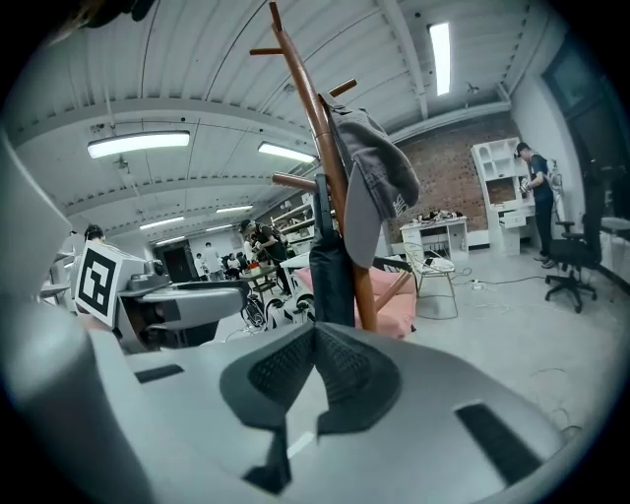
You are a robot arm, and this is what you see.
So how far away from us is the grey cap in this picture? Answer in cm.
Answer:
16.8 cm
